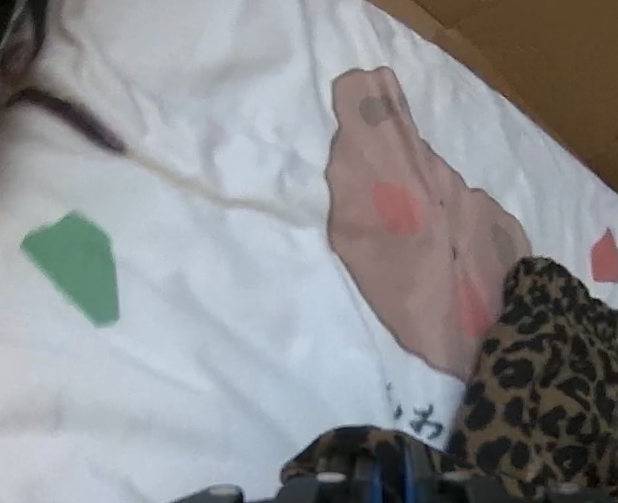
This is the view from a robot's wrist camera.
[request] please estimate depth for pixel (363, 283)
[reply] 263mm
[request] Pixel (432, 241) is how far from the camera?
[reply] 294mm
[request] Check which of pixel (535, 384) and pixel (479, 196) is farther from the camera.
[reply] pixel (479, 196)
